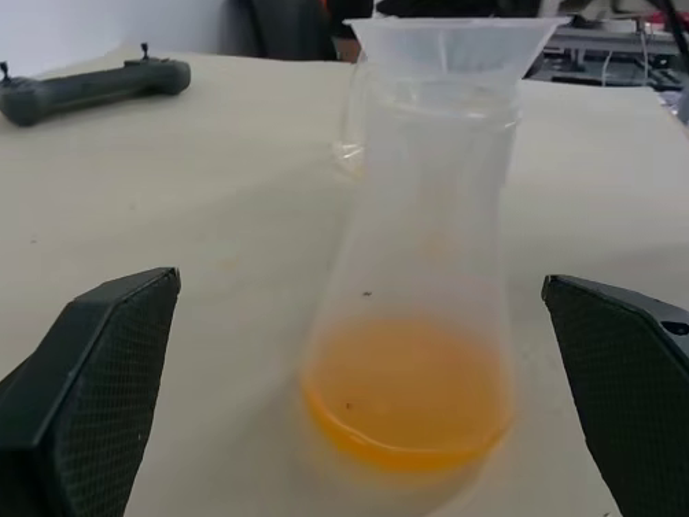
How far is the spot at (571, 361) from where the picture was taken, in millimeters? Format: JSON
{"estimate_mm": 97}
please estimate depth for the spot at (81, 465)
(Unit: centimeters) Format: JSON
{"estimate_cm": 6.2}
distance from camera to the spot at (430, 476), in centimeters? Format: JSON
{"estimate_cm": 19.8}
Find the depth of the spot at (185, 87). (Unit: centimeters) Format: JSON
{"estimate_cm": 66.7}
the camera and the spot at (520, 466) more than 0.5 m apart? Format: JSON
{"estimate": false}
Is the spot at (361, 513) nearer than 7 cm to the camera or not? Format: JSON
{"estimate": false}
